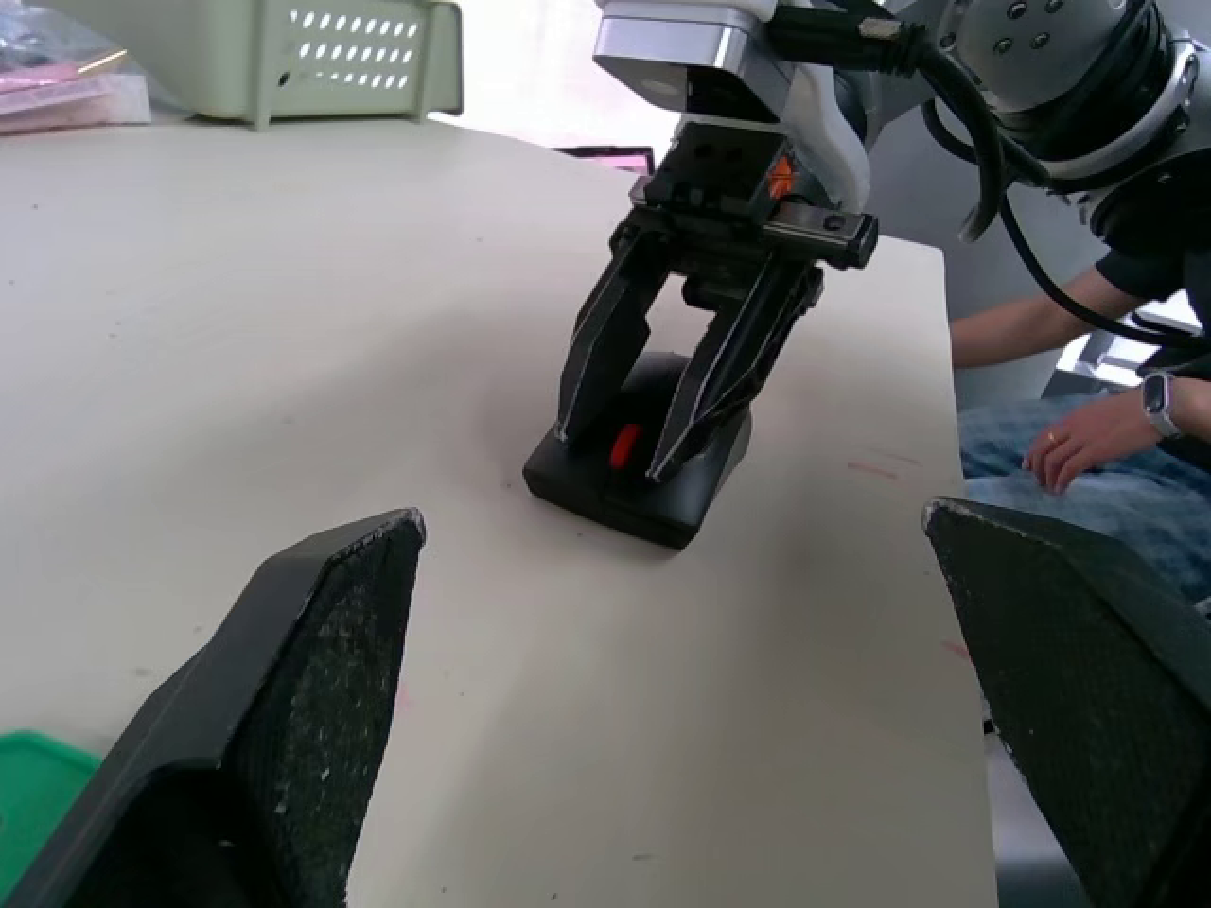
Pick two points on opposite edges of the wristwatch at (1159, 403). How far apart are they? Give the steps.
Physical span ~ 7.2 cm
Opposite edges: (1155, 373), (1165, 437)
Span in pixels = sqrt((1165 - 1155)**2 + (437 - 373)**2) = 65 px
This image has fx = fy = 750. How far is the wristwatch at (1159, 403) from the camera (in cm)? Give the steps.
Depth = focal length * physical span / span in pixels = 750 * 7.2 / 65 = 83.1 cm
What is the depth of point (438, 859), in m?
0.129
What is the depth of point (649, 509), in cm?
22.0
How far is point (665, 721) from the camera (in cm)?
16.5
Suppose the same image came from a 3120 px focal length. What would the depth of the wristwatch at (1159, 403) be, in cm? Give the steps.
Depth = focal length * physical span / span in pixels = 3120 * 7.2 / 65 = 345.6 cm
